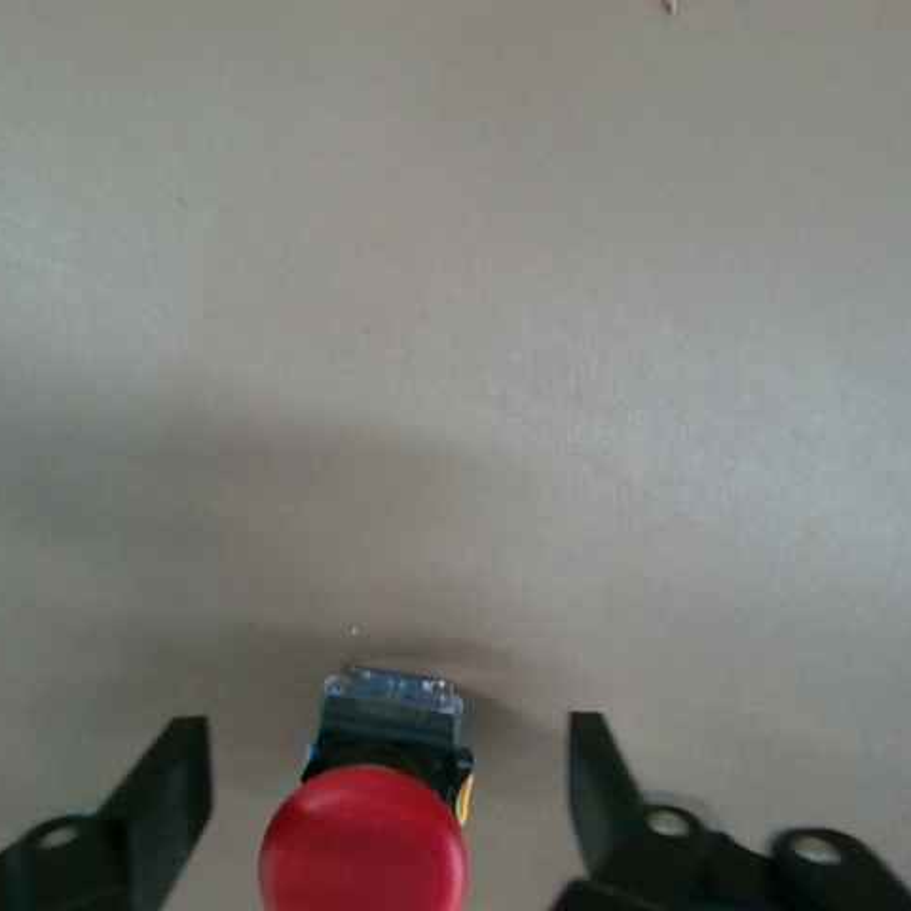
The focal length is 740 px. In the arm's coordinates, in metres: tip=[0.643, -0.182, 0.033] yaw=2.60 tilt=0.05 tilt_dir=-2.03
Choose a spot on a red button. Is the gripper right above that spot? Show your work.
Red button: at (363, 862)
Going straight down, the gripper lands at: (390, 741)
Offset right in the picture ≈ -0.002 m
Offset up in the picture ≈ -0.010 m
Picture right, in the arm's axes = (cos(yaw), sin(yaw)) = (cos(2.60), sin(2.60)) = (-0.857, 0.516)
Picture up, in the arm's axes = (-sin(yaw), cos(yaw)) = (-0.516, -0.857)
Move = offset right × picture right + offset up × picture up = -0.002 × (-0.857, 0.516) + (-0.010) × (-0.516, -0.857) = (0.007, 0.008) m
Goal = tip + move = (0.643, -0.182) + (0.007, 0.008) = (0.650, -0.174) m
Distance to move = √(0.007² + 0.008²) = 0.011 m
Lined up (within 0.02 m)? 0.011 < 0.02, so yes
